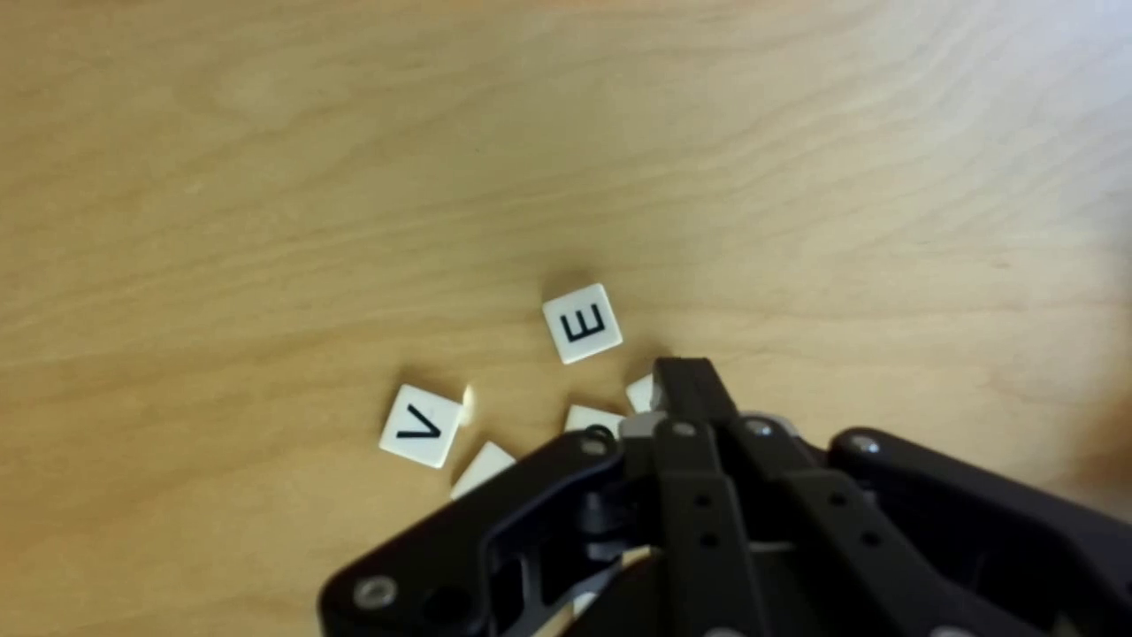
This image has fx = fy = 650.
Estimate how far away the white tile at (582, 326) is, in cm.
18.7
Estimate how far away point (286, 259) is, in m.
0.181
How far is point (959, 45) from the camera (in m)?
0.202
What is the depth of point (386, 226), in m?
0.184
